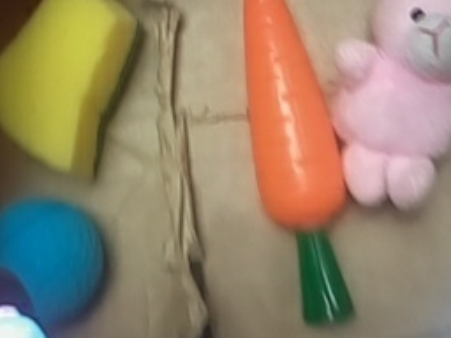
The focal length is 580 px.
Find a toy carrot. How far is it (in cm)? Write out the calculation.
Location: (295, 148)
Opposite edges: (253, 144), (331, 132)
Apparent size = sqrt((331 - 253)^2 + (144 - 132)^2) = 79 px
Actual size ≈ 2.7 cm
Distance = focal length * actual size / apparent size = 580 * 2.7 / 79 = 19.8 cm
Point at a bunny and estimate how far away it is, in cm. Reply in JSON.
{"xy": [404, 95], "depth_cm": 18.2}
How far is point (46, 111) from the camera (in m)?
0.188
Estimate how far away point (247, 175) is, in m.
0.210
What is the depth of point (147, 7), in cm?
21.1
